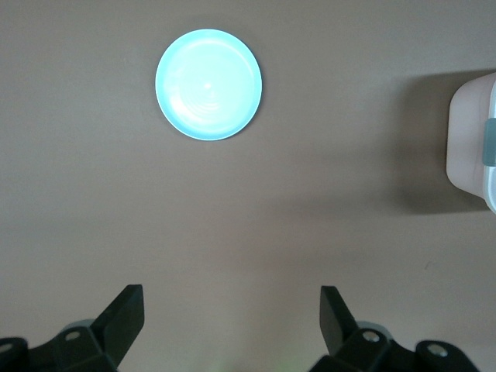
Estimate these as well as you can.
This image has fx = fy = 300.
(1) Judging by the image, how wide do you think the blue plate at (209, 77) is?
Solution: Best guess: 18.5 centimetres.
